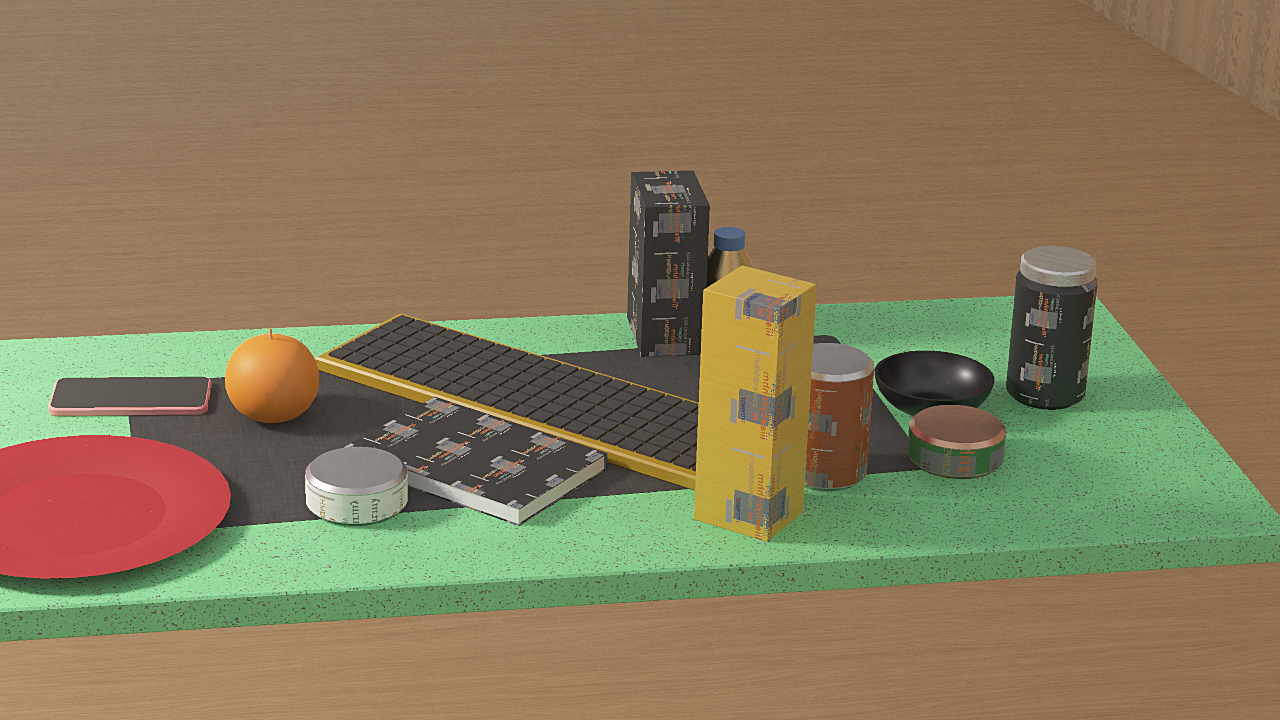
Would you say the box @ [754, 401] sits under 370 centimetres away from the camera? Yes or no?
yes
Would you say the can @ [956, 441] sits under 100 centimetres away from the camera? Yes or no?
no
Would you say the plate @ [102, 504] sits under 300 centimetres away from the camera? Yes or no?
yes
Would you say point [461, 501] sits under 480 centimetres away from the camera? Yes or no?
yes
